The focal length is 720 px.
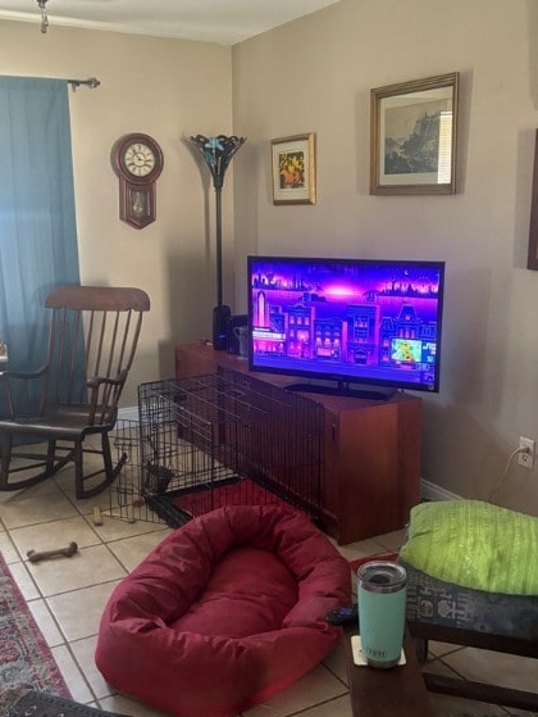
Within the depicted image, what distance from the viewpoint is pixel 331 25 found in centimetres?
381

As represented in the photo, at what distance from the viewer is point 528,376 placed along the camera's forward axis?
9.65 feet

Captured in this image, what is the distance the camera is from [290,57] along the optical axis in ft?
13.6

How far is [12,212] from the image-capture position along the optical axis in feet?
13.5

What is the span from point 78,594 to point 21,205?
7.75 feet

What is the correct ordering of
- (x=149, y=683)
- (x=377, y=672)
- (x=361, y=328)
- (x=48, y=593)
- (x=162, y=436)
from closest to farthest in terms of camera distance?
(x=377, y=672), (x=149, y=683), (x=48, y=593), (x=361, y=328), (x=162, y=436)

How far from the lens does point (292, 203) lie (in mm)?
4258

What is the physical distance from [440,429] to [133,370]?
7.14 feet

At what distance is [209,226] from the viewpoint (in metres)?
4.85

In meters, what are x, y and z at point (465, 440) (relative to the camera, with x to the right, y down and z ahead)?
(0.90, 0.38, 3.28)

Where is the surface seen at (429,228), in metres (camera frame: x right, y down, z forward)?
(0.75, -0.60, 3.35)

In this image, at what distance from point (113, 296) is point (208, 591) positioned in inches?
79.0

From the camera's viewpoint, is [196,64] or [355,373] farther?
[196,64]

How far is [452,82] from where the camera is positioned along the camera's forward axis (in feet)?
10.2

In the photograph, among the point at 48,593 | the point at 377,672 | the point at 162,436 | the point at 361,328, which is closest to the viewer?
the point at 377,672

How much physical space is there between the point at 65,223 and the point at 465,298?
2408 mm

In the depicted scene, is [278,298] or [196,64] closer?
[278,298]

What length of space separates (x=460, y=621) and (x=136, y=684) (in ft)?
3.14

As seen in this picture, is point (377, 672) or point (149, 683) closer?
point (377, 672)

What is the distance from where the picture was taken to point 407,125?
3359mm

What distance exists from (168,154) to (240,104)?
1.92ft

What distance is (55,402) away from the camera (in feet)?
13.6

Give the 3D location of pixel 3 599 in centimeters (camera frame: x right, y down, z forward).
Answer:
(-101, 92, 272)
